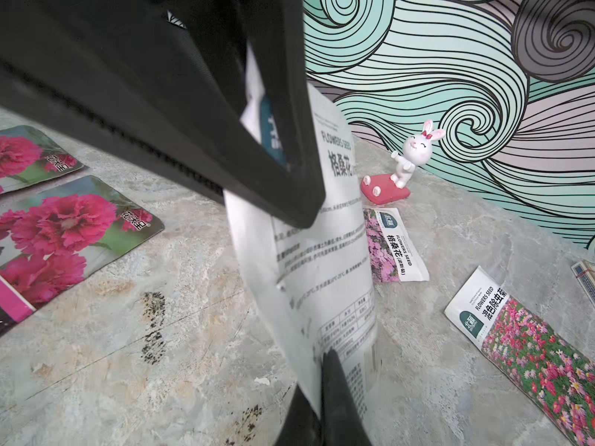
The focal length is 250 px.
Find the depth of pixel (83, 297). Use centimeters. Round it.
I'd say 21 centimeters.

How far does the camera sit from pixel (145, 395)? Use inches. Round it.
It's about 7 inches away.

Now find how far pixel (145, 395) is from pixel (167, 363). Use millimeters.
My estimate is 20 millimeters.

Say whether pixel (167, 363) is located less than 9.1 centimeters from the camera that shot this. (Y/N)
N

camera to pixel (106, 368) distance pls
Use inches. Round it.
It's roughly 7 inches from the lens.

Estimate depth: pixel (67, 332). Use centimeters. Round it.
Estimated at 19 centimeters.

